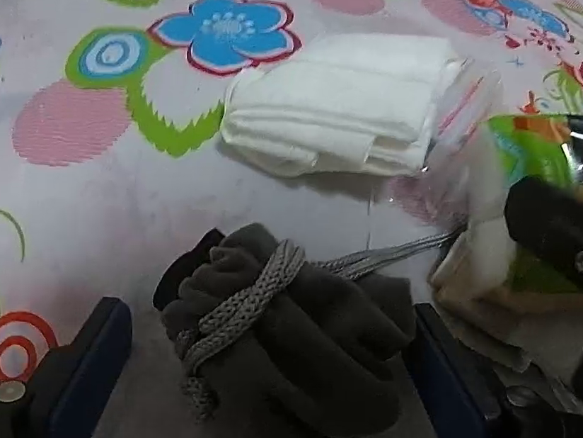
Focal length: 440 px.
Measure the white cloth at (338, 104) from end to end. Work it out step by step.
True size: about 7.3 cm
Edges: (225, 105), (437, 104)
Size in pixels = sqrt((437 - 225)^2 + (105 - 104)^2) = 212 px
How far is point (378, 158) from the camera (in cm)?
12.9
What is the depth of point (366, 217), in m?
0.151
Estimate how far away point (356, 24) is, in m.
0.246
